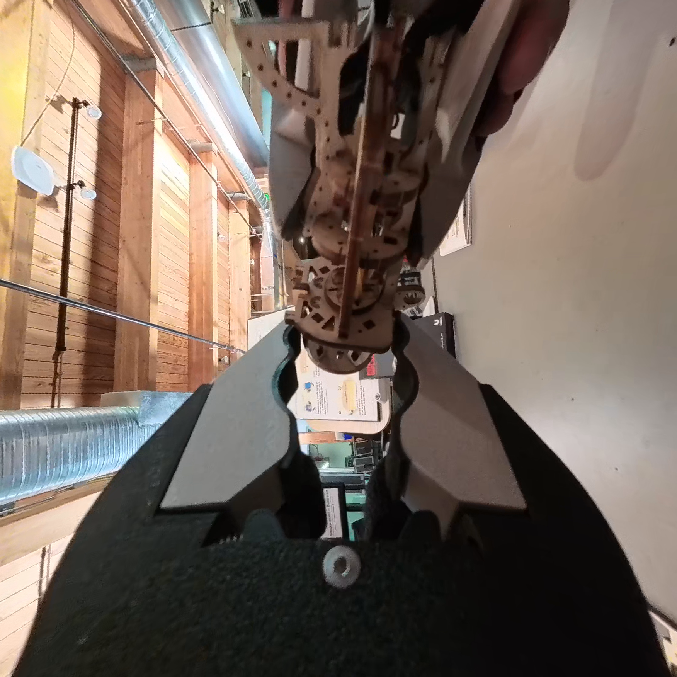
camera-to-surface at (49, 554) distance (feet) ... 8.1
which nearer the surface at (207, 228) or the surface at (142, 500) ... surface at (142, 500)
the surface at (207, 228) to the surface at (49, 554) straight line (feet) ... 13.7
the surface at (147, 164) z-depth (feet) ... 12.0
